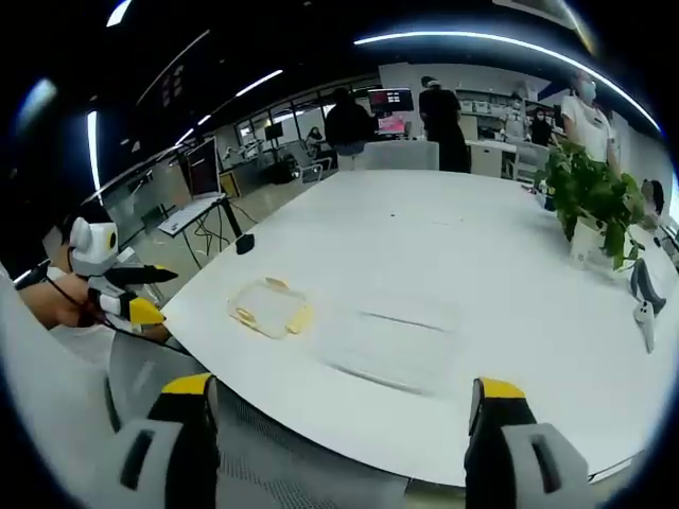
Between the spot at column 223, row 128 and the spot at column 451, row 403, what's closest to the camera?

The spot at column 451, row 403

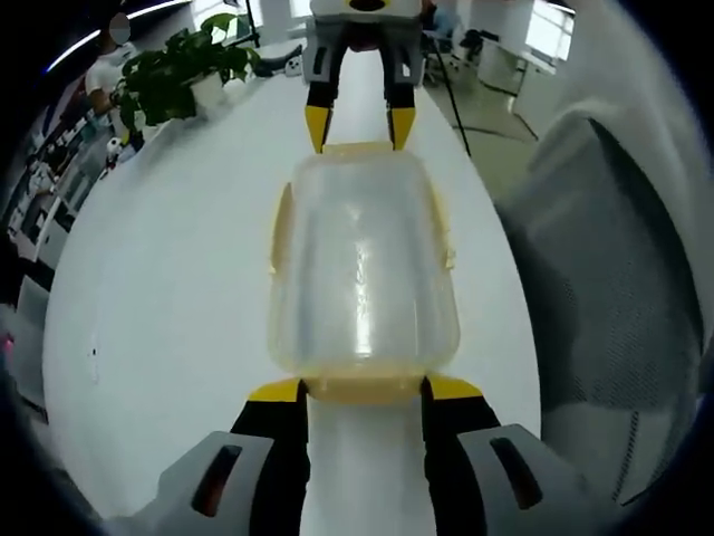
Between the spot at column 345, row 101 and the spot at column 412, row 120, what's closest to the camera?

The spot at column 412, row 120

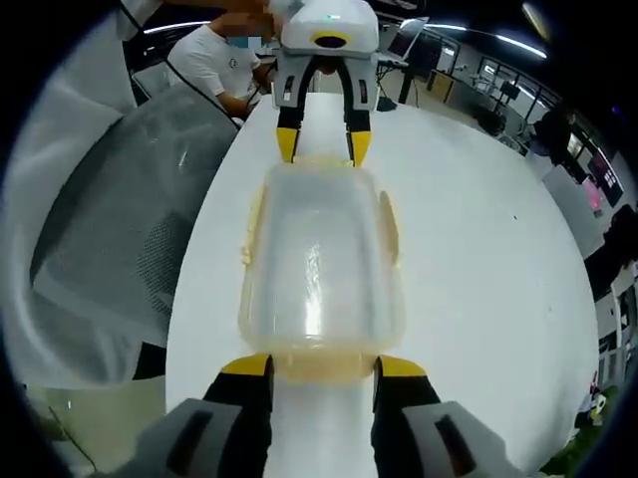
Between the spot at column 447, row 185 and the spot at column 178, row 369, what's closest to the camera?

The spot at column 178, row 369

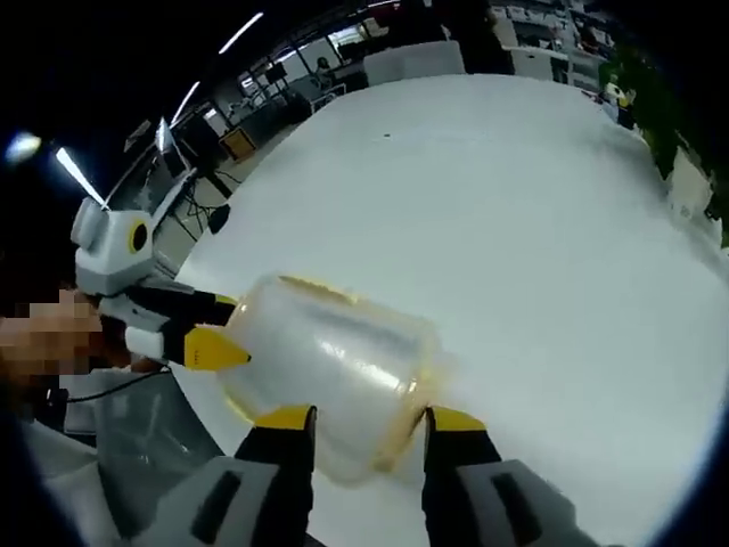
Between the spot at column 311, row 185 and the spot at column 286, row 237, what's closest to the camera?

The spot at column 286, row 237

